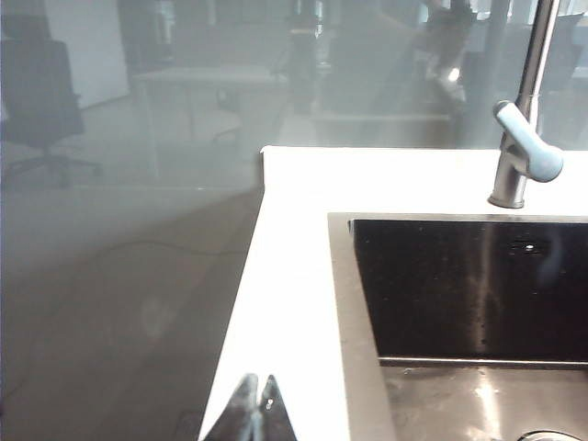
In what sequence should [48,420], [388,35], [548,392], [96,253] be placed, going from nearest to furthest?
1. [548,392]
2. [388,35]
3. [96,253]
4. [48,420]

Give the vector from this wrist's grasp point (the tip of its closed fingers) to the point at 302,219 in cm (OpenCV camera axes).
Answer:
(1.0, -4.1, 40.0)

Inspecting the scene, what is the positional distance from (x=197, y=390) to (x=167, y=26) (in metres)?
0.636

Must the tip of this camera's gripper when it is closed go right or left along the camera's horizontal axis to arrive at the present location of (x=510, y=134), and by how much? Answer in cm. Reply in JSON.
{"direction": "right", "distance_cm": 24.1}

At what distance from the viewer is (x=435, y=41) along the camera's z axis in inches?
22.32

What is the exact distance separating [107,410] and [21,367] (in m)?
0.181

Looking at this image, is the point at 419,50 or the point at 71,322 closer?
the point at 419,50

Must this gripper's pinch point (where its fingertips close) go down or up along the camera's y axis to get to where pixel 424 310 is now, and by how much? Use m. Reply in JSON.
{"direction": "down", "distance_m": 0.077}

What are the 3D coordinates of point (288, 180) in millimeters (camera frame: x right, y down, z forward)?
(-21, -63, 634)

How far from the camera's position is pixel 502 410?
0.478m

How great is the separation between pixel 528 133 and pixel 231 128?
15.30 inches

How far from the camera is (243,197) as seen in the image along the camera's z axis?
0.657 metres

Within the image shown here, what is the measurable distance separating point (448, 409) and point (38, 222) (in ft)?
2.168

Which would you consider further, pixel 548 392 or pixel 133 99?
pixel 133 99

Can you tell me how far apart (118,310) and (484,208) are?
62.2 cm

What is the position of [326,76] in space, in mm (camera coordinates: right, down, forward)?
(35, -204, 588)

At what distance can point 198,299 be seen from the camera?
728 millimetres

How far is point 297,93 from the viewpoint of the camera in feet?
1.958

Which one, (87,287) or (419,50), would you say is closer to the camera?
(419,50)

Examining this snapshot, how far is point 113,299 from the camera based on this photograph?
73.2 centimetres

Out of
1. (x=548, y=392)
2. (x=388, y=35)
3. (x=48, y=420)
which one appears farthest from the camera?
(x=48, y=420)

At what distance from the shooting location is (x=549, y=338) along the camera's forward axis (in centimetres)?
54.7

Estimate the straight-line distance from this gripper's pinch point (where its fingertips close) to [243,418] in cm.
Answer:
1.4

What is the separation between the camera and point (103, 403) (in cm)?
82.5

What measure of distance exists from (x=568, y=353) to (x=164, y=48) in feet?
2.232

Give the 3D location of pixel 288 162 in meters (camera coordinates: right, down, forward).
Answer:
(-0.021, -0.089, 0.624)

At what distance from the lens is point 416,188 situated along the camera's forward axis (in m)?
0.623
